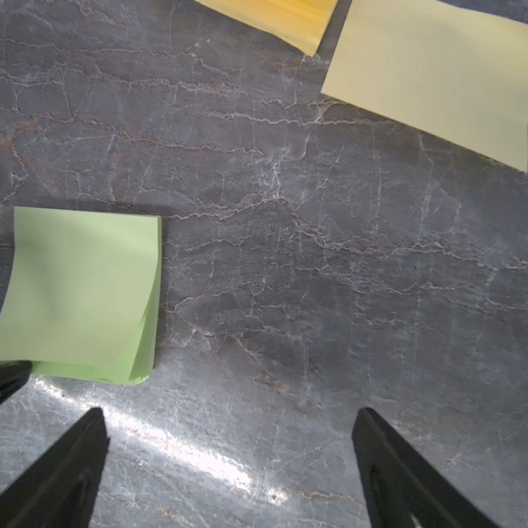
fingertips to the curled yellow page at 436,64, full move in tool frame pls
Right: 4.3 inches; up: 4.0 inches; forward: 4.8 inches.
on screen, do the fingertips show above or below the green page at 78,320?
Below.
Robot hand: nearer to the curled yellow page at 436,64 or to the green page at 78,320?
The green page.
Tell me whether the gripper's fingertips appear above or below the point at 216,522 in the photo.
Above.
